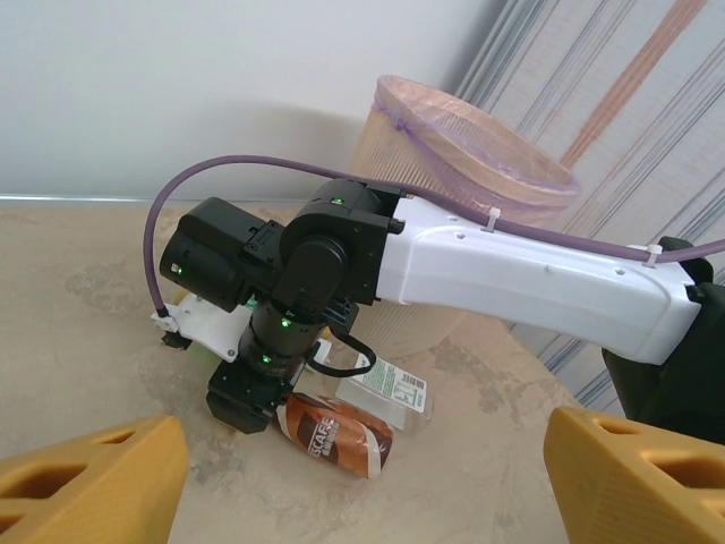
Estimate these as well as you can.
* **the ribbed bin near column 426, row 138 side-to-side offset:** right: 6.6 cm
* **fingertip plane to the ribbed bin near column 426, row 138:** 39.3 cm
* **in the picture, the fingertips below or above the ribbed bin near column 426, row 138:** below
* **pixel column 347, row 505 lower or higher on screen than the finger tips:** lower
